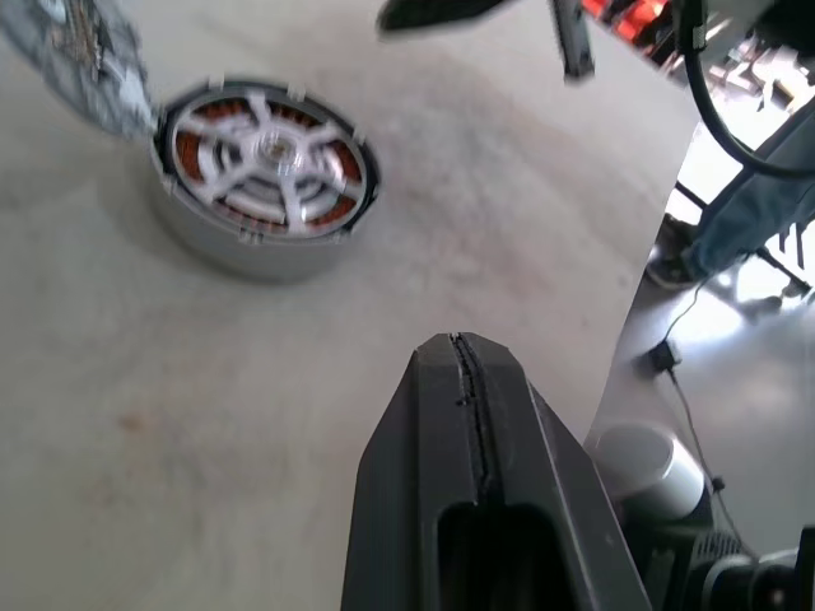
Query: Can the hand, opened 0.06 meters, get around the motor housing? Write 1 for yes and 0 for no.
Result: 0
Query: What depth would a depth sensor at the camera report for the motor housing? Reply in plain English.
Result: It's about 0.207 meters away.
